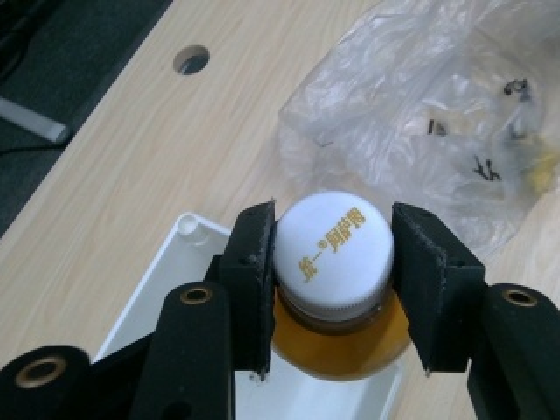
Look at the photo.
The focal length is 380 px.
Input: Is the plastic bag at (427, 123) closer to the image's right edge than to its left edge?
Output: yes
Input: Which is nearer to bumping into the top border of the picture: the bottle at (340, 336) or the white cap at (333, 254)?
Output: the white cap
